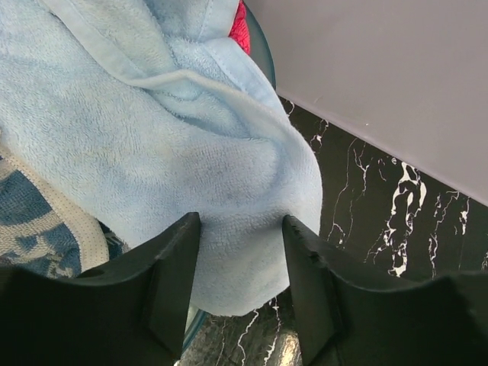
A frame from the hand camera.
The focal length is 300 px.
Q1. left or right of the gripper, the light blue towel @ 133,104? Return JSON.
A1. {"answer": "left"}

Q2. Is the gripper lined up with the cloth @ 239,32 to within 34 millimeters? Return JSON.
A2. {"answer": false}

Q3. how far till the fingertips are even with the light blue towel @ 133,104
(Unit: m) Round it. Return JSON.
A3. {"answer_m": 0.06}

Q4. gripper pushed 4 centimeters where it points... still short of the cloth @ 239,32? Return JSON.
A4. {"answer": true}

